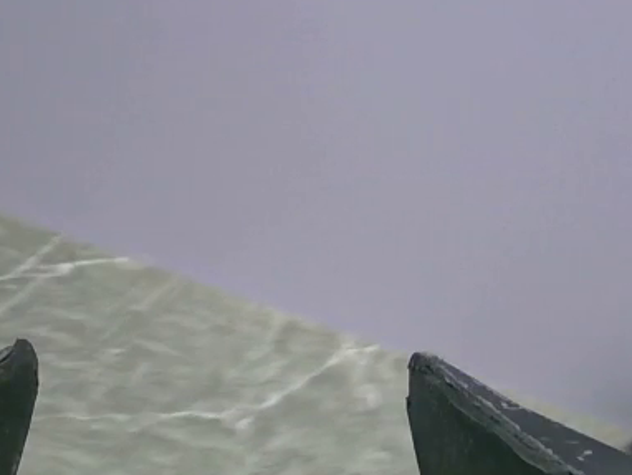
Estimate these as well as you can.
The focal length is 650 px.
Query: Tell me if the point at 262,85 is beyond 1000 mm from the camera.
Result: No
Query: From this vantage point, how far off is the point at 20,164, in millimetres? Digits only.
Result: 573
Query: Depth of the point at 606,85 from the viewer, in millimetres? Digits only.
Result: 526
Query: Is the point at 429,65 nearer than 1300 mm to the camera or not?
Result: Yes
